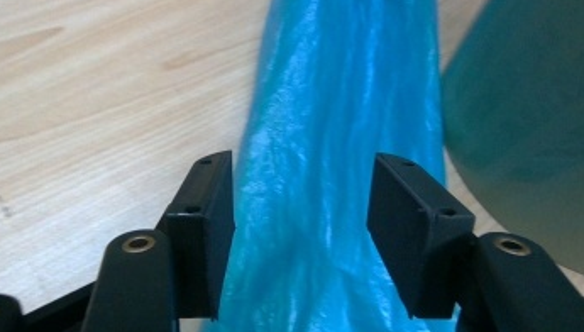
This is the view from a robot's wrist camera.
Operator: Check whether the spot at pixel (115, 102) lies at a greater depth than the spot at pixel (388, 258).
A. Yes
B. No
Robot: A.
Operator: What distance separates the spot at pixel (170, 178) from the camera?
A. 6.6 inches
B. 3.2 inches
C. 13.9 inches
Robot: A.
Operator: The bag at (334, 138) is how far from the camera?
A. 7.5 inches
B. 4.5 inches
C. 12.4 inches
Robot: A.
Operator: The bag at (334, 138) from the spot at pixel (197, 227), distance?
A. 10.7 inches
B. 7.3 inches
C. 15.5 inches
D. 5.0 inches
Robot: D.
Operator: Is the spot at pixel (197, 227) in excess of 2 inches from the lens?
A. Yes
B. No
Robot: A.
